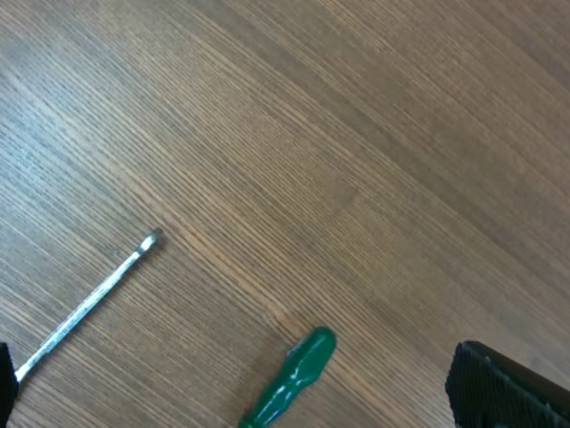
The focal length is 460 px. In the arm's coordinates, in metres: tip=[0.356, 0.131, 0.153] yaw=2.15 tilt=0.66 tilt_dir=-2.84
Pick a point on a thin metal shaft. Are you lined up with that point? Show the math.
Thin metal shaft: pixel (87, 305)
Spot straight below the gripper: (168, 312)
Error right in the picture ≈ -0.043 m
Error up in the picture ≈ 0.003 m
Picture right, in the arm's axes = (cos(yaw), sin(yaw)) = (cos(2.15), sin(2.15)) = (-0.547, 0.837)
Picture up, in the arm's axes = (-sin(yaw), cos(yaw)) = (-0.837, -0.547)
Move = error right × picture right + error up × picture up = -0.043 × (-0.547, 0.837) + 0.003 × (-0.837, -0.547) = (0.021, -0.038) m
New position = tip + move = (0.356, 0.131) + (0.021, -0.038) = (0.377, 0.093) m
Length of the move = √(0.021² + (-0.038)²) = 0.043 m
Lined up (within 0.02 m)? 0.043 ≥ 0.02, so no
